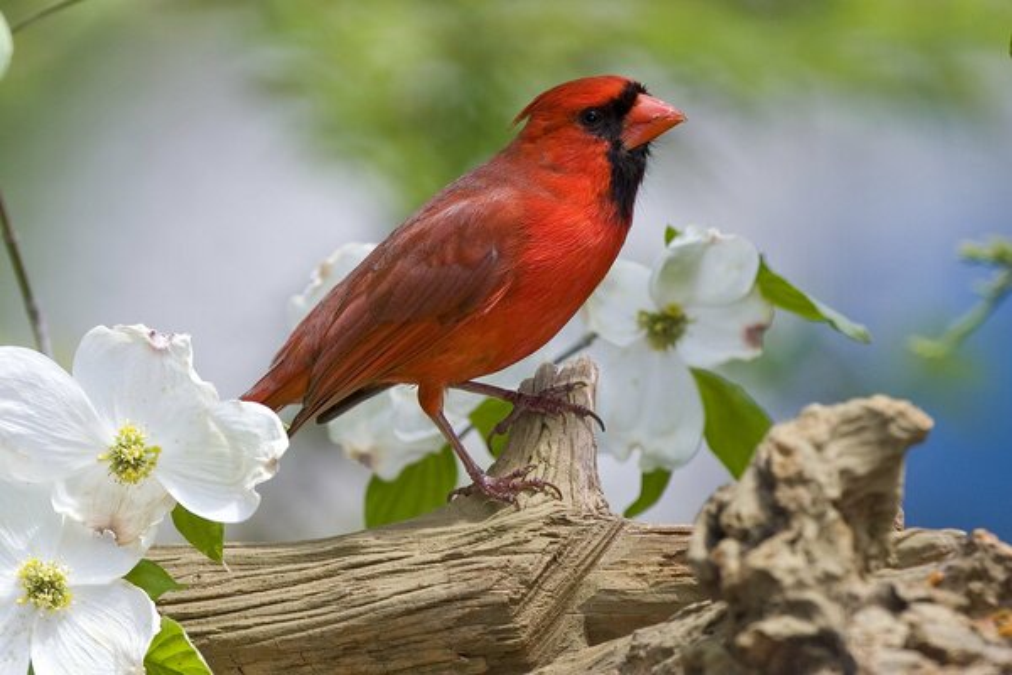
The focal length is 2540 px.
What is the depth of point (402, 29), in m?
1.099
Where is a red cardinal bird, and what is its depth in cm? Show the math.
Location: (483, 269)
Edge pixels: (290, 431), (658, 100)
Apparent size = √((658 − 290)² + (431 − 100)²) = 495 px
Actual size ≈ 17.0 cm
Distance from the camera = focal length × actual size ÷ apparent size = 2540 × 17.0 ÷ 495 = 87.2 cm
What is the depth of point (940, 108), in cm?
111.2
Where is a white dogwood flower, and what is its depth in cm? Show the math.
Location: (672, 340)
Edge pixels: (619, 458), (719, 233)
Apparent size = √((719 − 619)² + (458 − 233)²) = 246 px
Actual size ≈ 8.1 cm
Distance from the camera = focal length × actual size ÷ apparent size = 2540 × 8.1 ÷ 246 = 83.6 cm
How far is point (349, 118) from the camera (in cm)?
106.1
